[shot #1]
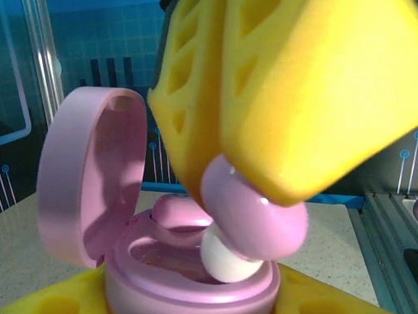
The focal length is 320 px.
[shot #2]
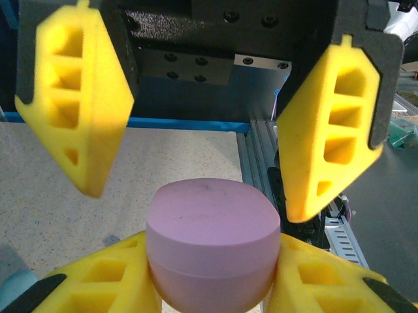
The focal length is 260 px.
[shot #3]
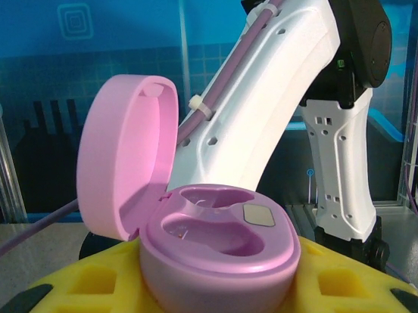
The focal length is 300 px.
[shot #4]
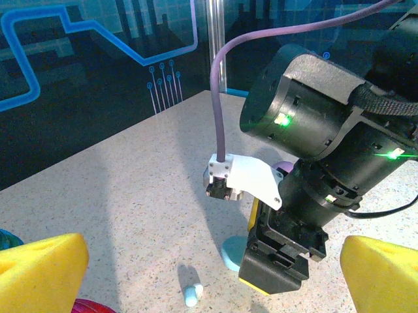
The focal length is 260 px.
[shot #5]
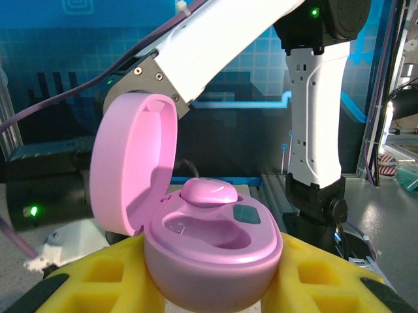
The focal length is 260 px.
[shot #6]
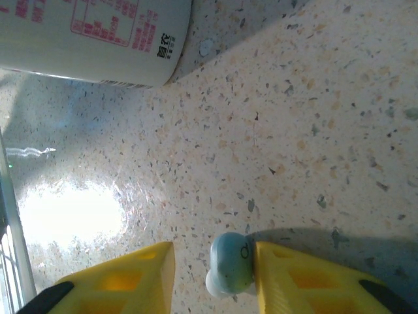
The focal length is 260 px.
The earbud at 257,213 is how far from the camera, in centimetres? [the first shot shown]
Approximately 4.9 centimetres.

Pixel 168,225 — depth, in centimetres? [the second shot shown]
6.4 centimetres from the camera.

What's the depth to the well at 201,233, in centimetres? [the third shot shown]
Looks like 8.2 centimetres.

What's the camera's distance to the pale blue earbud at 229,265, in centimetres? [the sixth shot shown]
It's roughly 8.8 centimetres from the lens.

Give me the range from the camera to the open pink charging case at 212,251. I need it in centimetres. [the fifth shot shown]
Looks like 5.8 centimetres.

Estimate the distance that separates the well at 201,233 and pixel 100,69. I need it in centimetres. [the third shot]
Around 69.3 centimetres.

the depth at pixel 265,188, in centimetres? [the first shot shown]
About 4.8 centimetres from the camera.

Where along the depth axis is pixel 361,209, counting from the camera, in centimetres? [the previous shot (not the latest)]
The camera is 57.8 centimetres from pixel 361,209.

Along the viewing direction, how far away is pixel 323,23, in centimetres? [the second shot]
Maybe 9.2 centimetres.

